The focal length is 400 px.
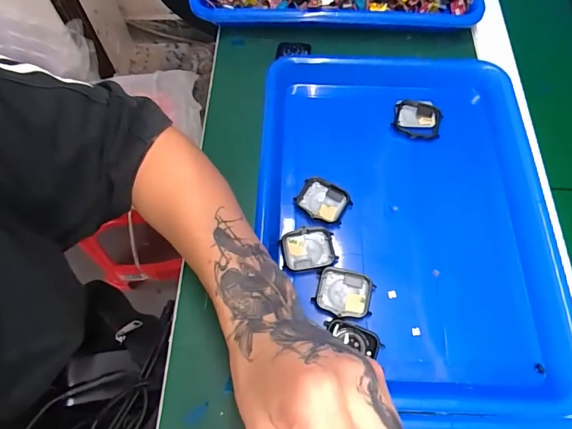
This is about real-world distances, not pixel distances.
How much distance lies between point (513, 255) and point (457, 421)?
0.170 metres

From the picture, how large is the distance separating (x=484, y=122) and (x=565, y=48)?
47.8cm

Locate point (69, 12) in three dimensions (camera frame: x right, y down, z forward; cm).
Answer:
(-56.5, -52.7, 104.4)

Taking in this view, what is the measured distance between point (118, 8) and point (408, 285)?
1.387m

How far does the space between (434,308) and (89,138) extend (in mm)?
310

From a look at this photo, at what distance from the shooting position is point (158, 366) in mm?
423

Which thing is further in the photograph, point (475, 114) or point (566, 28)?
point (566, 28)

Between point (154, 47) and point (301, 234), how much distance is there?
1.333 m

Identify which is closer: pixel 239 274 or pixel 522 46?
pixel 239 274

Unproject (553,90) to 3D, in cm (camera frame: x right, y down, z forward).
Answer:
(54.0, -25.0, 80.7)

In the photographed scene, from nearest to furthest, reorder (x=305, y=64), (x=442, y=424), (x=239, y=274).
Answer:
(x=239, y=274) < (x=442, y=424) < (x=305, y=64)

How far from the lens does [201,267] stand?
268 millimetres

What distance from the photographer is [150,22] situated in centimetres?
135.7

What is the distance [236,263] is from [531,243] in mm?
297

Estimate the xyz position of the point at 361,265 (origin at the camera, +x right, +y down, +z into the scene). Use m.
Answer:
(0.065, 0.044, 0.346)

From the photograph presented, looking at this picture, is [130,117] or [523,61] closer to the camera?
[130,117]

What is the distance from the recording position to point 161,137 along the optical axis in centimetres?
32.8

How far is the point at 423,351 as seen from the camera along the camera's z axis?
1.047ft

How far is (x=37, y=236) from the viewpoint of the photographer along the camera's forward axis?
12.92 inches

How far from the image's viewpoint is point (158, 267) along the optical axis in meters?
0.973

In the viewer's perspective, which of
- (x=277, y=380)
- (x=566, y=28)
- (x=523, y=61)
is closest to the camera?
(x=277, y=380)

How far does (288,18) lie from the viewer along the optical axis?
43.8cm

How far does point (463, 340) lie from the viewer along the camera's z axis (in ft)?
1.073
